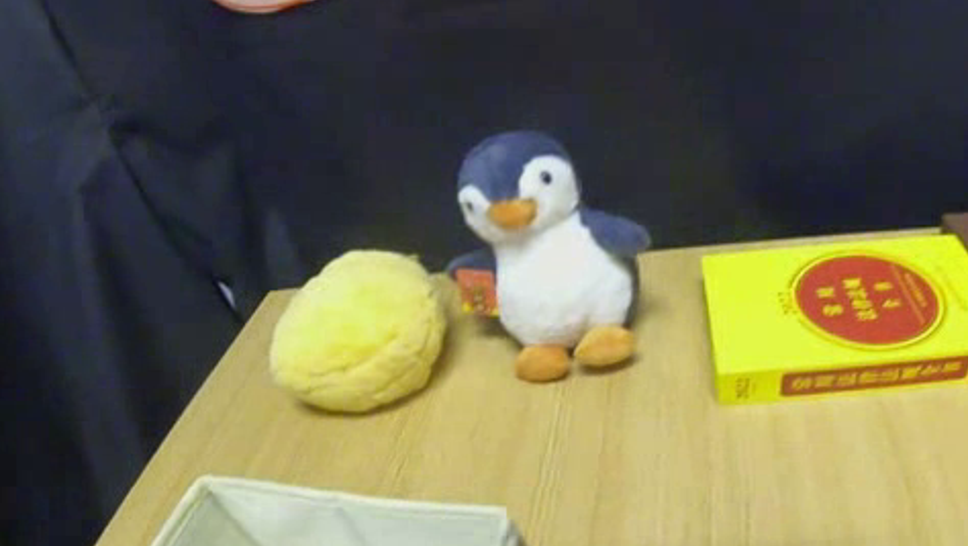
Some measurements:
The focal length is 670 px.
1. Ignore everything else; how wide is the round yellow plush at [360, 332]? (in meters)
about 0.156 meters
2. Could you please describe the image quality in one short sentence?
The image is slightly soft and grainy, but the main objects are easy to make out.
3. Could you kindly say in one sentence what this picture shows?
A blue and white penguin plush sits on a wooden table between a round yellow plush and a bright yellow book-like item with a red emblem, with part of a pale bin in front and dark fabric behind.
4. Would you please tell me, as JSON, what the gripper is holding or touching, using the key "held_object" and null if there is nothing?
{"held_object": null}
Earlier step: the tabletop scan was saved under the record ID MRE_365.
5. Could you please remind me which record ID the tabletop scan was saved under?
MRE_365
